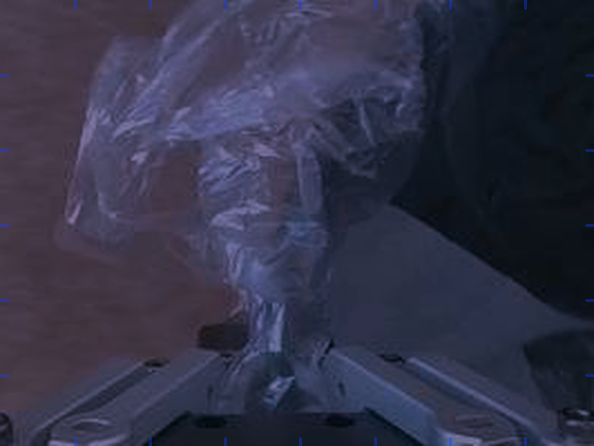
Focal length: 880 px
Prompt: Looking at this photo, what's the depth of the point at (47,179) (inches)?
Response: Approximately 20 in.

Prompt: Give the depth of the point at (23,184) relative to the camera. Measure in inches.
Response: Approximately 20 in.

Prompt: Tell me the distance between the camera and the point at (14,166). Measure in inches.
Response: Approximately 20 in.

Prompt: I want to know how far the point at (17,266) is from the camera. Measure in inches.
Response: Approximately 19 in.

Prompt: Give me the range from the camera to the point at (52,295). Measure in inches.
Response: Approximately 19 in.

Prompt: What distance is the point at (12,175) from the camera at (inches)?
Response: Approximately 20 in.

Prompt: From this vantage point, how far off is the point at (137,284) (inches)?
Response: Approximately 19 in.

